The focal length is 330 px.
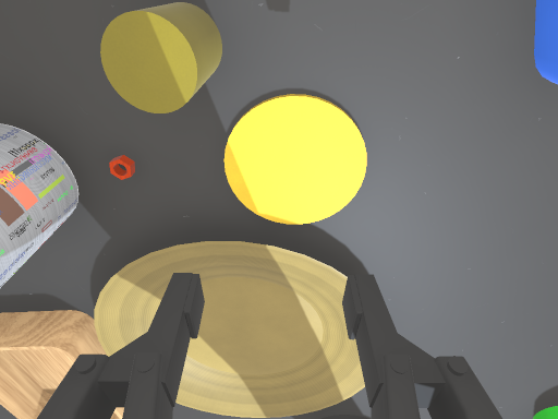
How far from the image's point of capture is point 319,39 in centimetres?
16.7

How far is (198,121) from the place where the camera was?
19.4cm

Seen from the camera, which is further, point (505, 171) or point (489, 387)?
point (489, 387)

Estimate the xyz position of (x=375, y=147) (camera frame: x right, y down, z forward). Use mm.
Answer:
(58, -37, 199)

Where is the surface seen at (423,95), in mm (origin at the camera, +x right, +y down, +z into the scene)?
(78, -62, 180)

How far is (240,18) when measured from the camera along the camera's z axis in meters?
0.163

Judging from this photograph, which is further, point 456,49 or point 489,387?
point 489,387

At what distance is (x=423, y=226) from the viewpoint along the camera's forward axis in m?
0.230

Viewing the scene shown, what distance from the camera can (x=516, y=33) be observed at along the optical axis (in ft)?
0.530

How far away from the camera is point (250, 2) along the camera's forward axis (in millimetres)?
159

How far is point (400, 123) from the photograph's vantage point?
19.0 cm

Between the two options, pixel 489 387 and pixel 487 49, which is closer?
pixel 487 49

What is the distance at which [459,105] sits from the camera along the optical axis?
0.182m

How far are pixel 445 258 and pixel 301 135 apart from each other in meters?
0.145

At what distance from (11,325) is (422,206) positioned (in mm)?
355

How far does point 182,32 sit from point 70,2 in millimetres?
86

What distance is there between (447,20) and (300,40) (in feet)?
0.233
